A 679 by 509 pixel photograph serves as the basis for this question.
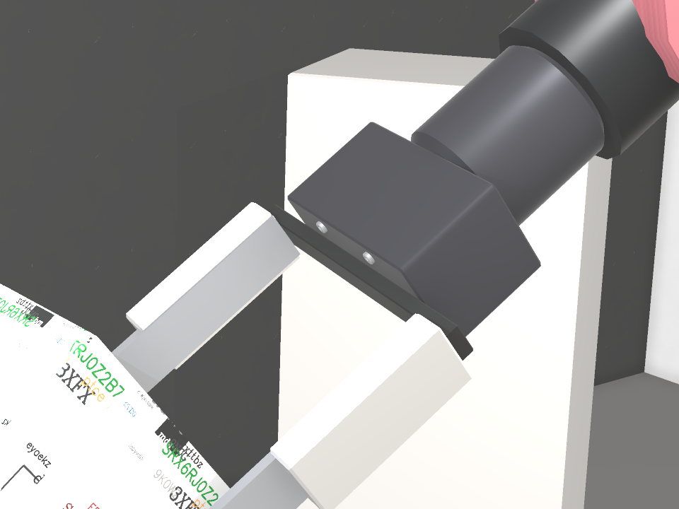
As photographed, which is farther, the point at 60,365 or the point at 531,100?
the point at 531,100

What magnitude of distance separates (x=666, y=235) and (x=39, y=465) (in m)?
4.167

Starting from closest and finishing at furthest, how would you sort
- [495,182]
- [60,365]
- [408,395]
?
[60,365], [408,395], [495,182]

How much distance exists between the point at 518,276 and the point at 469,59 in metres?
2.257

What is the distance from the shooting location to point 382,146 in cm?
59.1

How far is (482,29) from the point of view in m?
3.911

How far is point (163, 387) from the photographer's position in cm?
351.8

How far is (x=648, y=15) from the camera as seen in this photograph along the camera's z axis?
56.5 centimetres

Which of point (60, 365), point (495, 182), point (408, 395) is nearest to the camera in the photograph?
point (60, 365)

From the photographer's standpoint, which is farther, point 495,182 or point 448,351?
point 495,182

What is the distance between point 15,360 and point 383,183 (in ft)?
0.508

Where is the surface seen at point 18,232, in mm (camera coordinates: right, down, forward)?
(-653, -44, 3193)

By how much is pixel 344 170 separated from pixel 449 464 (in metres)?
2.074

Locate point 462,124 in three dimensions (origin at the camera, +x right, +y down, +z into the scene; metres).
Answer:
(0.045, -0.047, 0.569)

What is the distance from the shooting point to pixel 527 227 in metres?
2.489

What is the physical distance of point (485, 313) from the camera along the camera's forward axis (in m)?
0.559

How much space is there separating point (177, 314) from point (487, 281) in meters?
0.127

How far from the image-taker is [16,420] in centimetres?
47.0

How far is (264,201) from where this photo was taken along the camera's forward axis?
358.5cm

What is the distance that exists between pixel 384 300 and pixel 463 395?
2047 millimetres

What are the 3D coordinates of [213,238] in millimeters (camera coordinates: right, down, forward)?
(-50, -6, 620)

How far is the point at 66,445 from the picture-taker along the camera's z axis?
0.483 m
